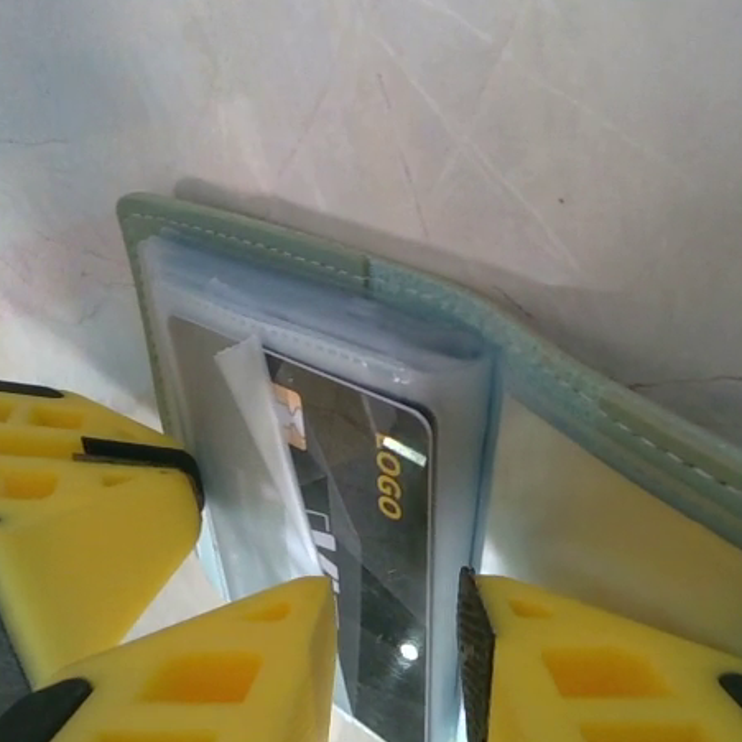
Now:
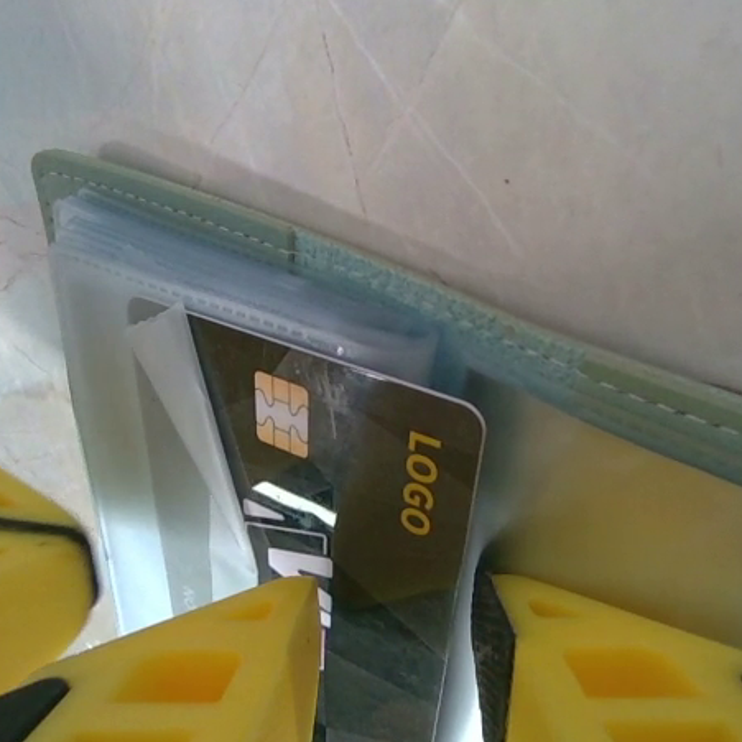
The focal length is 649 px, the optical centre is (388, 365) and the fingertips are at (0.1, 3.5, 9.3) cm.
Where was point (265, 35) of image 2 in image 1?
[324, 77]
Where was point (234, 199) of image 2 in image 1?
[307, 231]
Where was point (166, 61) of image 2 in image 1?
[232, 105]
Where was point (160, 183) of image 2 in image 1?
[236, 218]
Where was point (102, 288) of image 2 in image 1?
[195, 320]
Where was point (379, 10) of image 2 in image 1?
[430, 50]
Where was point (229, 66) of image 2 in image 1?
[291, 107]
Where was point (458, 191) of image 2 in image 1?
[515, 212]
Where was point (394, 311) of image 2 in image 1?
[460, 331]
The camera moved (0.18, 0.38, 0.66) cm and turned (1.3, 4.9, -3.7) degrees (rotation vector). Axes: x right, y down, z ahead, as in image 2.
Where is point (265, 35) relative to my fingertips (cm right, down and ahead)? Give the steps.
In image 1: (324, 77)
Lens distortion: small
Without the rotation = (324, 77) rotated by (-1.3, -4.9, 3.7) degrees = (287, 86)
Disparity in y = 86 − 35 = 51 px
Pixels from centre = 86 − 365 = -279 px
Depth = (focal length × move down − pixels from centre × move ahead) ÷ disparity = (649 × 0.38 − (-279) × 0.66) ÷ 51 = (246.62 − (-184.14)) ÷ 51 = 430.76 ÷ 51 = 8.4 cm
Right of the camera = (x − centre x) × depth ÷ focal length = (265 − 388) × 8.4 ÷ 649 = -1.6 cm
Down from the camera = (y − centre y) × depth ÷ focal length = (35 − 365) × 8.4 ÷ 649 = -4.3 cm
From the fingertips = (right, down, depth) − fingertips = (-1.6, -4.3, 8.4) − (0.1, 3.5, 9.3) = (-1.7, -7.8, -0.9) cm
Between the fingers? no
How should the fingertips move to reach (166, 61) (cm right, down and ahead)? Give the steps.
In image 1: (232, 105)
Lens distortion: small
Without the rotation = (232, 105) rotated by (-1.3, -4.9, 3.7) degrees = (191, 105)
Disparity in y = 105 − 61 = 44 px
Pixels from centre = 105 − 365 = -260 px
Depth = (focal length × move down − pixels from centre × move ahead) ÷ disparity = (649 × 0.38 − (-260) × 0.66) ÷ 44 = (246.62 − (-171.6)) ÷ 44 = 418.22 ÷ 44 = 9.5 cm
Right of the camera = (x − centre x) × depth ÷ focal length = (166 − 388) × 9.5 ÷ 649 = -3.2 cm
Down from the camera = (y − centre y) × depth ÷ focal length = (61 − 365) × 9.5 ÷ 649 = -4.4 cm
From the fingertips = (right, down, depth) − fingertips = (-3.2, -4.4, 9.5) − (0.1, 3.5, 9.3) = (-3.3, -7.9, 0.2) cm
Between the fingers? no
